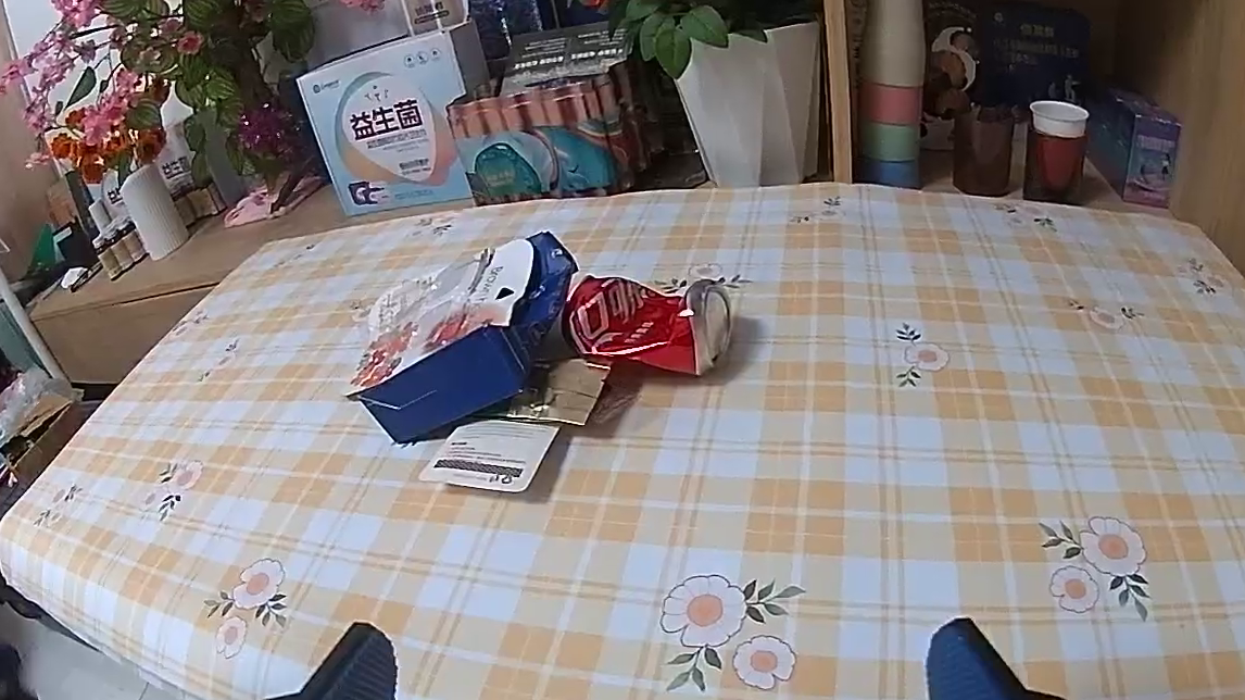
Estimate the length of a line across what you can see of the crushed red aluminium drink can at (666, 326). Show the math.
Real size ~ 10.4 cm
Edge pixels: (564, 323), (731, 328)
Size in the image = sqrt((731 - 564)**2 + (328 - 323)**2) = 167 px
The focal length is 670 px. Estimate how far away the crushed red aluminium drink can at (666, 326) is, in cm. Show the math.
Depth = focal length * real size / size in the image = 670 * 10.4 / 167 = 41.7 cm
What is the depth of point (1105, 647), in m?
0.249
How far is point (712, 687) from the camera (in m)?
0.273
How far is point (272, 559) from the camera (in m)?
0.361
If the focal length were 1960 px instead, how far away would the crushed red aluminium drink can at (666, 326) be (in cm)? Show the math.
Depth = focal length * real size / size in the image = 1960 * 10.4 / 167 = 122.1 cm
